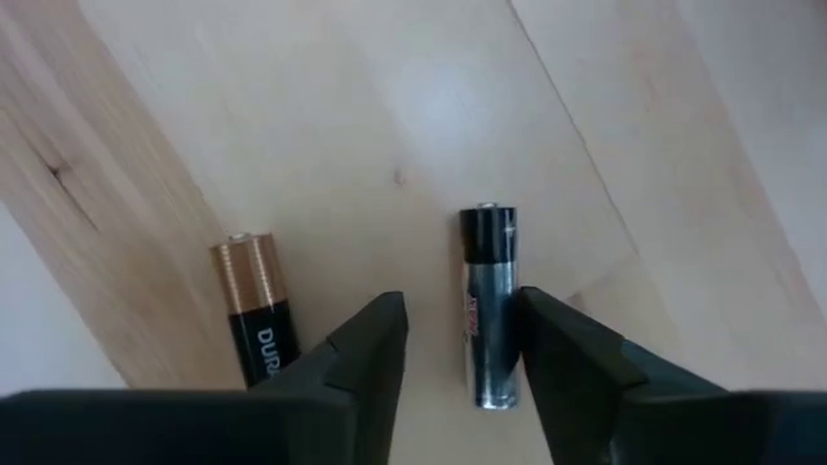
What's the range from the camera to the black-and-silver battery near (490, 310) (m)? 0.094 meters
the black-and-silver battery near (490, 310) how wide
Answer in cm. 1.1 centimeters
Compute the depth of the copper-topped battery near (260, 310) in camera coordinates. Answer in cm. 8.8 centimeters
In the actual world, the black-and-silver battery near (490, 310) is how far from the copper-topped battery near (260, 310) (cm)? 5.0 centimeters
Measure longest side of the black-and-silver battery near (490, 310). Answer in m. 0.047 meters
